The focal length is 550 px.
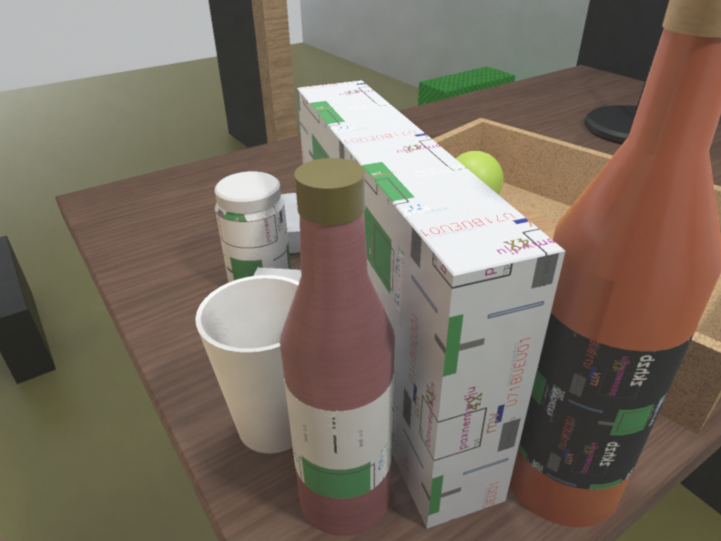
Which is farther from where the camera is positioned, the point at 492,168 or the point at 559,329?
the point at 492,168

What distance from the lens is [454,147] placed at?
694 mm

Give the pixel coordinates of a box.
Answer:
(442, 298)

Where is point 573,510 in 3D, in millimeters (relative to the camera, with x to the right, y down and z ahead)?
(130, 146, 337)

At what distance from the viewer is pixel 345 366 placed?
263 mm

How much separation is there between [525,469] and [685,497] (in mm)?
1263

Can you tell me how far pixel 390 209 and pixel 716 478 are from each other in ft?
4.453

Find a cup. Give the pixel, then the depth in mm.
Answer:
(253, 370), 333 mm

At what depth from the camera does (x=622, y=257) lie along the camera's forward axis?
0.242 metres

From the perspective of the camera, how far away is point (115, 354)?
175.0 centimetres

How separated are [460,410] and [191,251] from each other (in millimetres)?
411

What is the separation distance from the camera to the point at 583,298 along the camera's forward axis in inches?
10.25

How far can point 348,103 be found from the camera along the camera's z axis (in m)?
0.415

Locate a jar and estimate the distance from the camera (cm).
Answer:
[251,224], 48.8 cm

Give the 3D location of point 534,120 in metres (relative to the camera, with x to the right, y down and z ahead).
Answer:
(0.293, -0.252, 0.929)

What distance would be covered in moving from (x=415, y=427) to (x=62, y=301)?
6.507ft

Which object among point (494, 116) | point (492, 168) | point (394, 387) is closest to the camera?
point (394, 387)

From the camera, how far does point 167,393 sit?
44.1 cm

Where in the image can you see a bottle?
(629, 282)

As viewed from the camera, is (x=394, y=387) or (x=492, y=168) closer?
(x=394, y=387)

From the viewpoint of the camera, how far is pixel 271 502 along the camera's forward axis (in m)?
0.363
